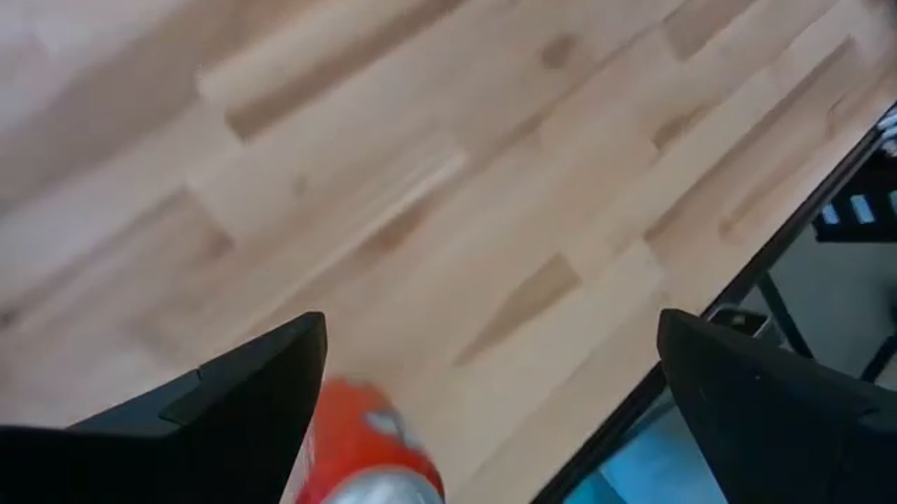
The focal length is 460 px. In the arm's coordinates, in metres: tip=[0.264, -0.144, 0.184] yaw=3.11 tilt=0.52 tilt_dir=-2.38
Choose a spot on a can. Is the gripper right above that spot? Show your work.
Can: pixel (366, 464)
Going straight down, the gripper lands at: (355, 290)
Offset right in the image ≈ -0.014 m (measured parallel to the ground, though from here the point appears right of the landing spot)
Offset up in the image ≈ -0.065 m
Image right, in the arm's axes = (cos(yaw), sin(yaw)) = (cos(3.11), sin(3.11)) = (-1.000, 0.032)
Image up, in the arm's axes = (-sin(yaw), cos(yaw)) = (-0.032, -1.000)
Move = offset right · image right + offset up · image up = -0.014 · (-1.000, 0.032) + (-0.065) · (-0.032, -1.000) = (0.016, 0.065) m
Goal = tip + move = (0.264, -0.144) + (0.016, 0.065) = (0.280, -0.079) m
Length of the move = √(0.016² + 0.065²) = 0.067 m
Lined up (within 0.02 m)? 0.067 ≥ 0.02, so no
